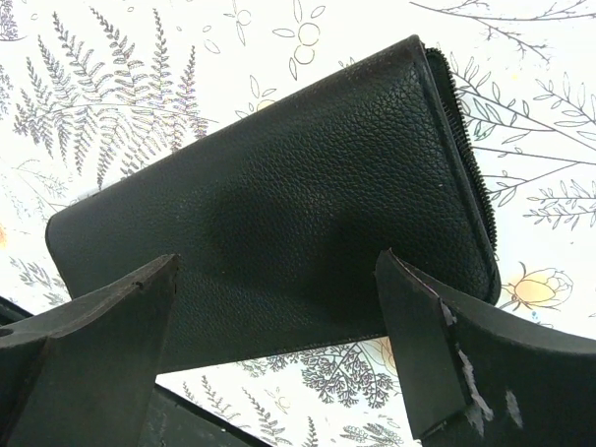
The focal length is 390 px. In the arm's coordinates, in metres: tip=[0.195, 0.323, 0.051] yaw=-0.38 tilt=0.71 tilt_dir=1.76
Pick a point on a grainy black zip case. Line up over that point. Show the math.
Grainy black zip case: at (277, 210)
Spot straight below the gripper: (290, 254)
Offset right in the image: about -0.006 m
Offset up in the image: about 0.018 m
Image right, in the arm's axes = (cos(yaw), sin(yaw)) = (cos(-0.38), sin(-0.38)) = (0.929, -0.371)
Image up, in the arm's axes = (-sin(yaw), cos(yaw)) = (0.371, 0.929)
Move = offset right * image right + offset up * image up = -0.006 * (0.929, -0.371) + 0.018 * (0.371, 0.929) = (0.001, 0.019) m
Goal = tip + move = (0.195, 0.323) + (0.001, 0.019) = (0.196, 0.342) m
Length of the move = sqrt(0.001^2 + 0.019^2) = 0.019 m
Lined up before moving (within 0.02 m)? 0.019 < 0.02, so yes
